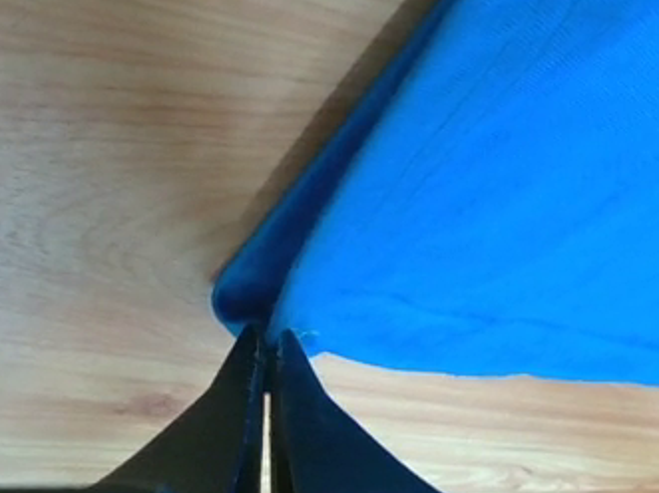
What's the camera's distance to point column 110, row 452? Use a full sentence.
Point column 110, row 452 appears at a camera distance of 187 mm.
Say which is more distant from the camera: point column 277, row 291 or point column 301, row 86. Use a full sentence.
Between point column 301, row 86 and point column 277, row 291, the one that lies farther from the camera is point column 277, row 291.
From this vantage point, how far off is point column 271, row 223? Use a full sentence.
From the viewpoint of this photo, point column 271, row 223 is 134 mm away.
